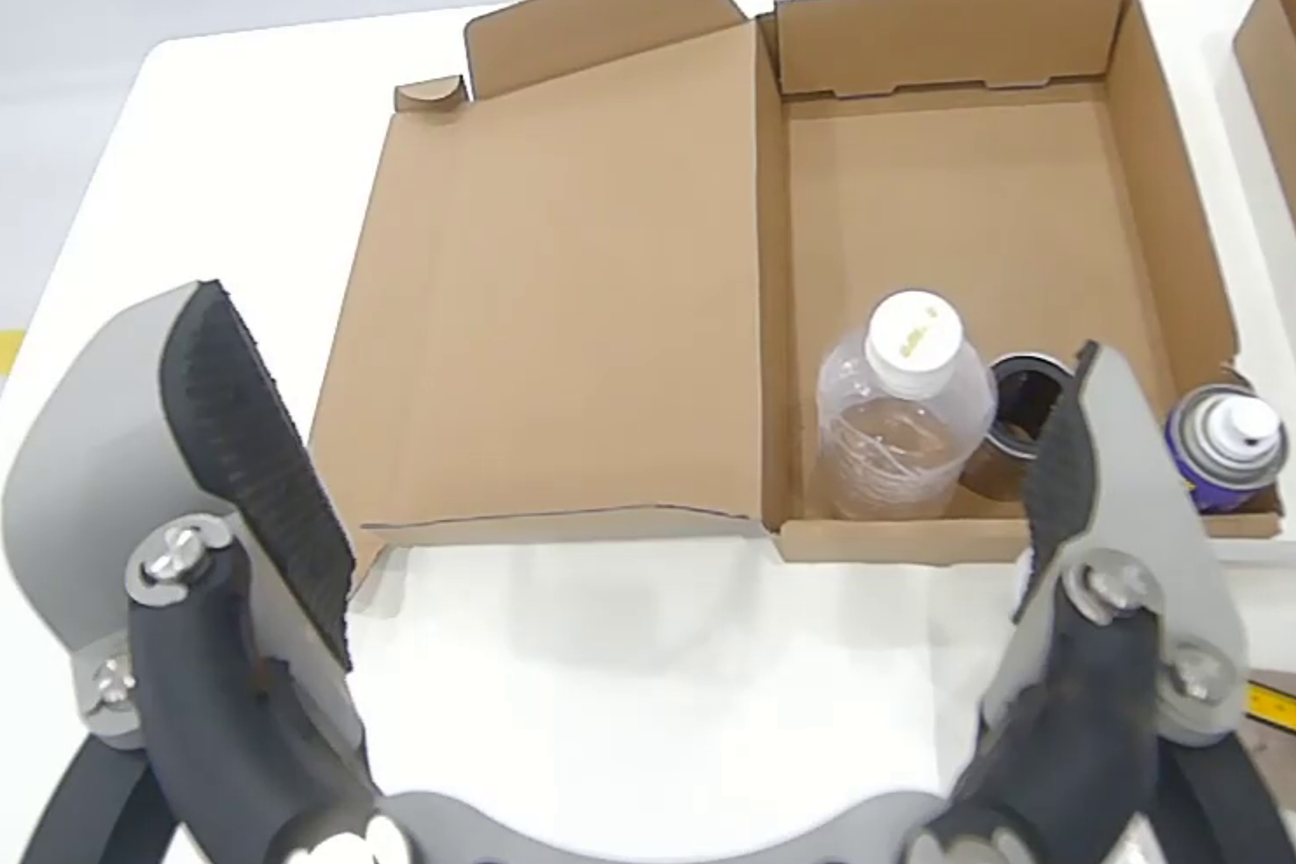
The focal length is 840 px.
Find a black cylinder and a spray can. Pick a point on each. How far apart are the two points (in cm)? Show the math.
Black cylinder: pixel (1019, 411), depth ~ 38.1 cm
Spray can: pixel (1232, 437), depth ~ 31.4 cm
Offset in the image plane ~ 5.7 cm
Depth offset = 38.1 - 31.4 = 6.7 cm
Total distance = sqrt(offset in the image plane**2 + depth offset**2) = sqrt(5.7**2 + 6.7**2) = 8.8 cm
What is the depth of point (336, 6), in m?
1.92
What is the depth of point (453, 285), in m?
0.51
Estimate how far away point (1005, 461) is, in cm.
37.1
